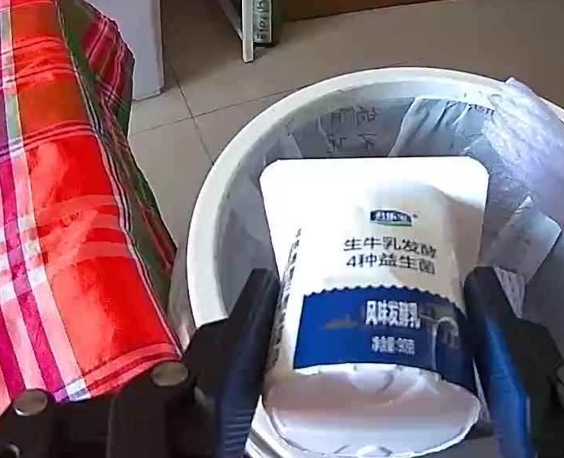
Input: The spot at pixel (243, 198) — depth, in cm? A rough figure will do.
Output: 23cm
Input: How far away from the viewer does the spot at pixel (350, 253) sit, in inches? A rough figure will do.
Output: 4in
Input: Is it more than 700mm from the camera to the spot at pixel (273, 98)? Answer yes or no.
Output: yes
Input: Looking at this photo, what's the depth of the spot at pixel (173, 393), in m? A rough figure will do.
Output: 0.08m
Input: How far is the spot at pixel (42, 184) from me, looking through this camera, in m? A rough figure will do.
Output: 0.21m
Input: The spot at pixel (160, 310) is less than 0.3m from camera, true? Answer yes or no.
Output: yes
